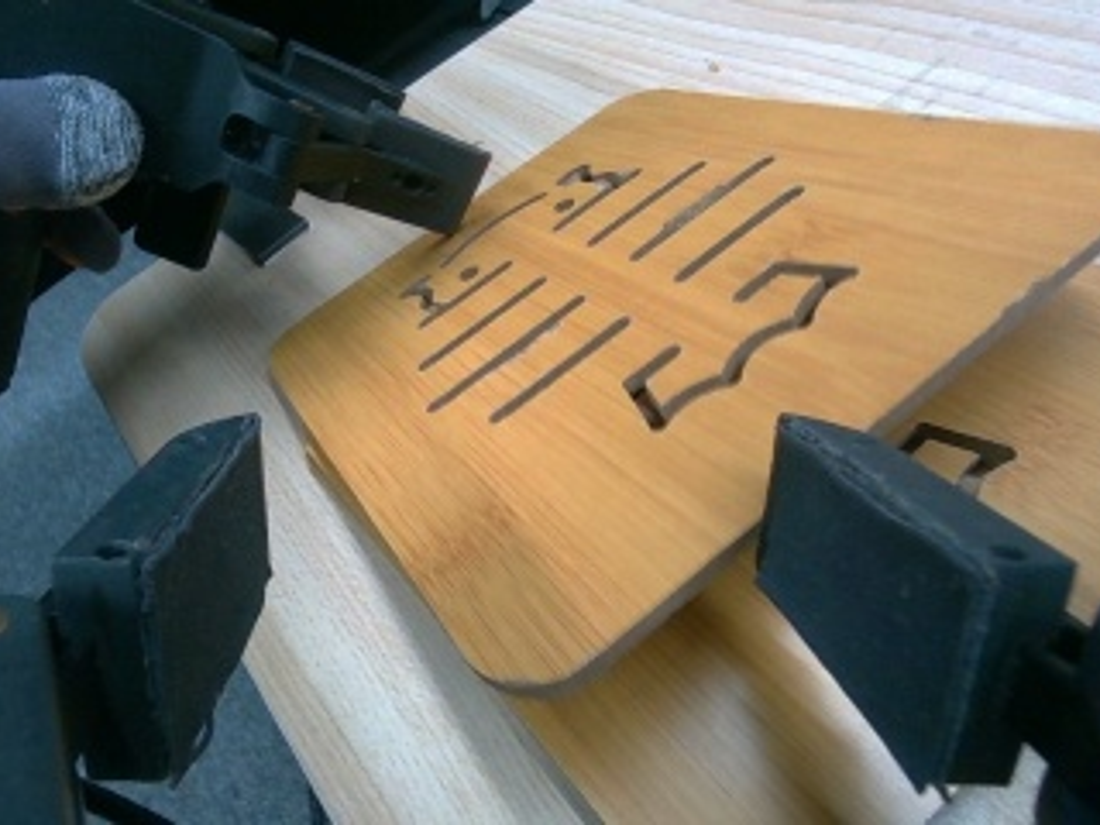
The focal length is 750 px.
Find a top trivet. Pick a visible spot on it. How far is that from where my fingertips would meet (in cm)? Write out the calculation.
Where the fingertips would meet: at (507, 455), depth: about 11.2 cm
Top trivet: at (685, 345), depth: about 14.5 cm
Forward = object depth - fingertip depth = 14.5 - 11.2 = 3.3 cm
Right of the fingertips: about 3.7 cm
Down from the fingertips: about -2.0 cm
Distance = sqrt(forward^2 + right^2 + down^2) = sqrt(3.3^2 + 3.7^2 + (-2.0)^2) = 5.3 cm
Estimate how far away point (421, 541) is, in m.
0.142
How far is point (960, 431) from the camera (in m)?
0.134
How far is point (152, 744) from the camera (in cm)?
6.8
